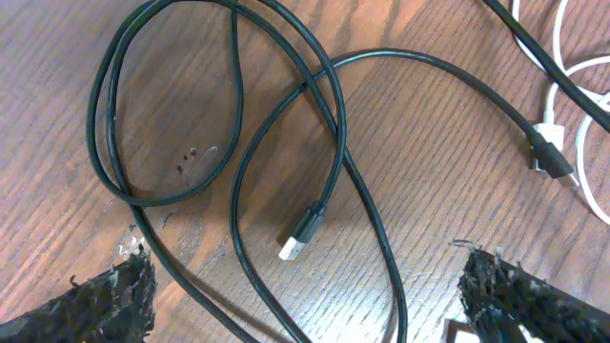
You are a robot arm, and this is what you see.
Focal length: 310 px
Prompt: Along the gripper's pointing direction, how far is the fingertip plane from the plug near column 312, row 220? [mm] Just the number.
Response: 64

Prompt: How far to the side of the end effector does the plug near column 312, row 220 lie? [mm] Just the number. Count left as positive.
Response: -5

